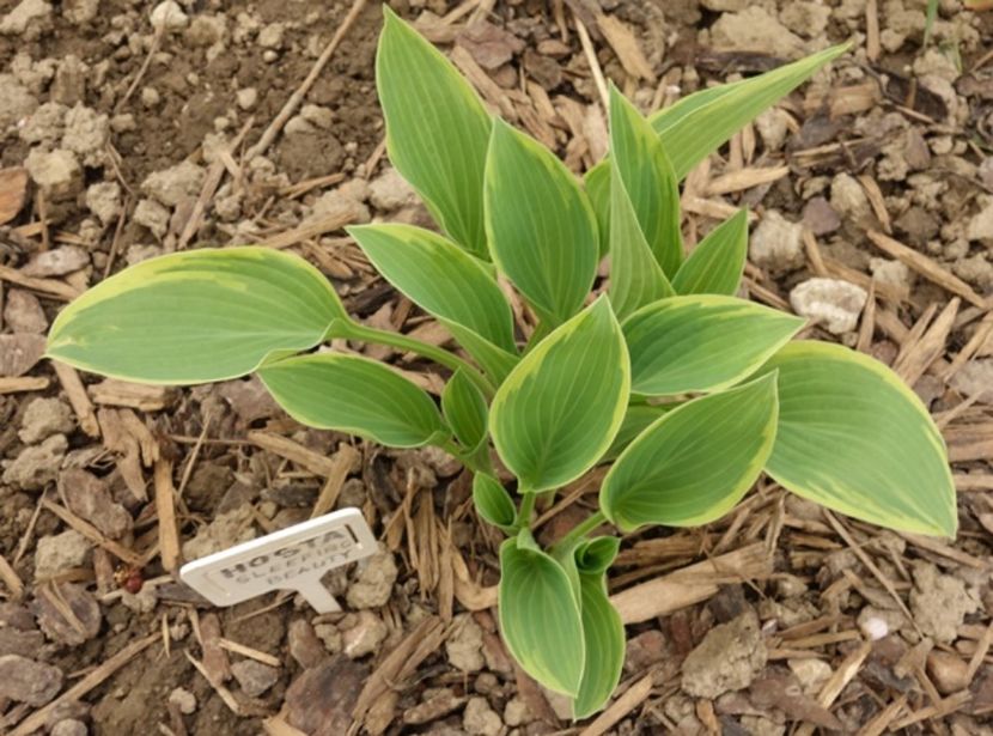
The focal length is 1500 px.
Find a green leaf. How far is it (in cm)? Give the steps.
Pixel: (196, 317)
Edges: (48, 339), (335, 296)
Size in pixels = sqrt((335 - 48)**2 + (339 - 296)**2) = 290 px
Physical size ~ 11.1 cm
Depth = focal length * physical size / size in pixels = 1500 * 11.1 / 290 = 57.4 cm
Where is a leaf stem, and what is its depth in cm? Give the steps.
Pixel: (414, 348)
Edges: (335, 324), (495, 389)
Size in pixels = sqrt((495 - 335)**2 + (389 - 324)**2) = 173 px
Physical size ~ 7.0 cm
Depth = focal length * physical size / size in pixels = 1500 * 7.0 / 173 = 60.7 cm
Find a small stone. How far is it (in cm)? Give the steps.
Pixel: (725, 658)
Edges: (688, 693), (759, 628)
Size in pixels = sqrt((759 - 688)**2 + (693 - 628)**2) = 96 px
Physical size ~ 4.1 cm
Depth = focal length * physical size / size in pixels = 1500 * 4.1 / 96 = 64.1 cm
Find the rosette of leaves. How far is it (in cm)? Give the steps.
Pixel: (579, 360)
Edges: (105, 281), (945, 454)
Size in pixels = sqrt((945 - 105)**2 + (454 - 281)**2) = 858 px
Physical size ~ 33.3 cm
Depth = focal length * physical size / size in pixels = 1500 * 33.3 / 858 = 58.2 cm
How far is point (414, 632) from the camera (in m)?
0.650
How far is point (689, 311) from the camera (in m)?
0.565
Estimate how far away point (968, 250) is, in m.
0.738
